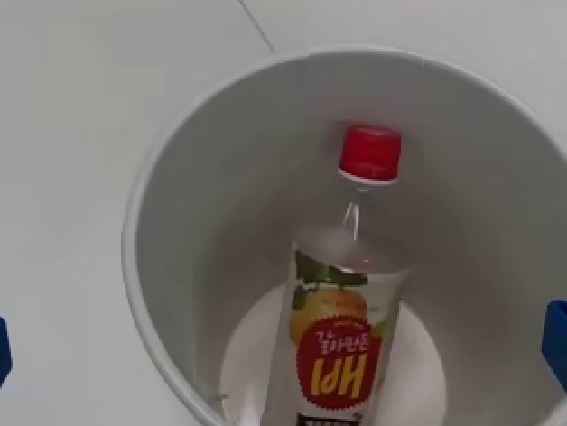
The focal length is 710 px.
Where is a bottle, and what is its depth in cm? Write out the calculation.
Location: (338, 318)
Opposite edges: (287, 286), (397, 306)
Size in pixels = √((397 - 287)² + (306 - 286)²) = 112 px
Physical size ≈ 6.1 cm
Depth = focal length × physical size / size in pixels = 710 × 6.1 / 112 = 38.7 cm
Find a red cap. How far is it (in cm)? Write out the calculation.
Location: (362, 150)
Opposite edges: (343, 149), (399, 158)
Size in pixels = √((399 - 343)² + (158 - 149)²) = 57 px
Physical size ≈ 3.0 cm
Depth = focal length × physical size / size in pixels = 710 × 3.0 / 57 = 37.4 cm
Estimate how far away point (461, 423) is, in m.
0.44
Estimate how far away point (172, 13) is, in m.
0.69
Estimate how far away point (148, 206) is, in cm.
31.2
